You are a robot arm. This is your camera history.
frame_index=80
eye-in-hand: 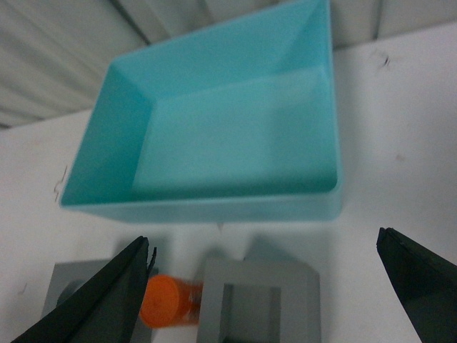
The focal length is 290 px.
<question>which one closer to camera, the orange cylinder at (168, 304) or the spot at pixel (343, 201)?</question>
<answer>the orange cylinder at (168, 304)</answer>
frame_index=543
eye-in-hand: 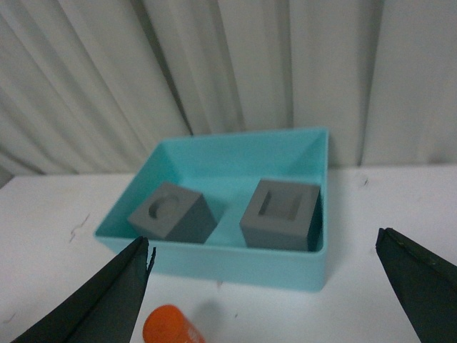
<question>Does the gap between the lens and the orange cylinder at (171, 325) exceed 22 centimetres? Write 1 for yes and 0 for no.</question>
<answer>1</answer>
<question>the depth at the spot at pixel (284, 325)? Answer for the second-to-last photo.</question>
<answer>approx. 21 centimetres</answer>
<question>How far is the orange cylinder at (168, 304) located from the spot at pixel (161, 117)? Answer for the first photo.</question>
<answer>approx. 31 centimetres</answer>
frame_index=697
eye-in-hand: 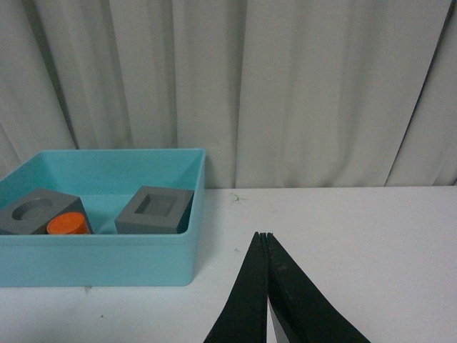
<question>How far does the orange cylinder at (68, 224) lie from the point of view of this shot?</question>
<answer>approx. 38 centimetres</answer>
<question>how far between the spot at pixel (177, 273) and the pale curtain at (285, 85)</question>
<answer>approx. 34 centimetres</answer>
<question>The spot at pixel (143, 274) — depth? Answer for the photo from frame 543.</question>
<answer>approx. 9 centimetres</answer>
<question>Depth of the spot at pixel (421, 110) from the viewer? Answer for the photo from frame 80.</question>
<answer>approx. 32 centimetres</answer>
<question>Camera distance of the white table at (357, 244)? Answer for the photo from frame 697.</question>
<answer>approx. 47 centimetres</answer>
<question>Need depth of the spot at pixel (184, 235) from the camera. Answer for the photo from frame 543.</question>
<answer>approx. 43 centimetres</answer>
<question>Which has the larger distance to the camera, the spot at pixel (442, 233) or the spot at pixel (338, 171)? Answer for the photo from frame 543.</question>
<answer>the spot at pixel (338, 171)</answer>
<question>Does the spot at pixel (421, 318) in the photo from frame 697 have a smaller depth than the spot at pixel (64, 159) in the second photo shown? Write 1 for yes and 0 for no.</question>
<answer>1</answer>
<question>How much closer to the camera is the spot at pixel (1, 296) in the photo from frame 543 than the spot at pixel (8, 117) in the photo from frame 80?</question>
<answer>12 centimetres</answer>
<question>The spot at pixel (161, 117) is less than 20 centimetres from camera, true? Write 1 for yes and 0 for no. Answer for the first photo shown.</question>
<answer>0</answer>
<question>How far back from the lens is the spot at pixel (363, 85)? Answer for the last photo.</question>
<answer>approx. 48 centimetres</answer>
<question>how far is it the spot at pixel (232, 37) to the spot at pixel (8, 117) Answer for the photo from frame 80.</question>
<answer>approx. 58 centimetres</answer>
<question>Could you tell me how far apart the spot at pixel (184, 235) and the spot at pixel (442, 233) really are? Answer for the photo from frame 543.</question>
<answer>approx. 36 centimetres</answer>
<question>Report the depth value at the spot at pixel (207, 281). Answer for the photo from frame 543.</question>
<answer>approx. 42 centimetres</answer>
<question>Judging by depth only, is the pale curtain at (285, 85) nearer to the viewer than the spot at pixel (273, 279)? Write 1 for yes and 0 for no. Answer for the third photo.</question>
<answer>0</answer>
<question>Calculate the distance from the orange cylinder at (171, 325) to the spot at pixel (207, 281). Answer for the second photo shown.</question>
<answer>approx. 12 centimetres</answer>
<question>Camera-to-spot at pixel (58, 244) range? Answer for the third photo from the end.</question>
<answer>approx. 46 centimetres</answer>
